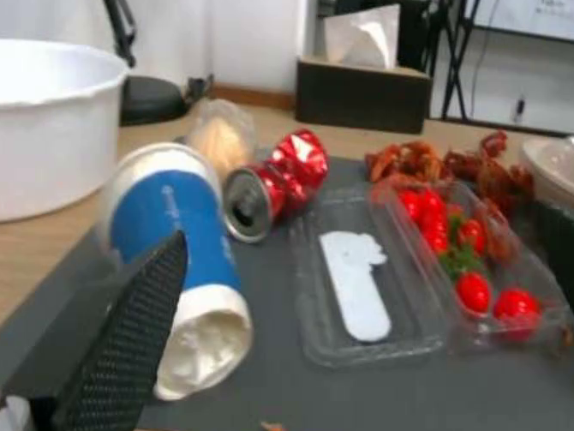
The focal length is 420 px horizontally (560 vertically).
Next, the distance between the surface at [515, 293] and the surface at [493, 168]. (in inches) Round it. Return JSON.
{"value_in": 10}

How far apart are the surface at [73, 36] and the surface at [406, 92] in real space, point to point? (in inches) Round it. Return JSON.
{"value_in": 25}

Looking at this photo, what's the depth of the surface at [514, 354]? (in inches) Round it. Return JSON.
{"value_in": 12}

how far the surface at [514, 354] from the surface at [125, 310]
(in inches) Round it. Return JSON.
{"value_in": 12}

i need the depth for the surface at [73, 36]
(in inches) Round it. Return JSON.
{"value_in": 32}

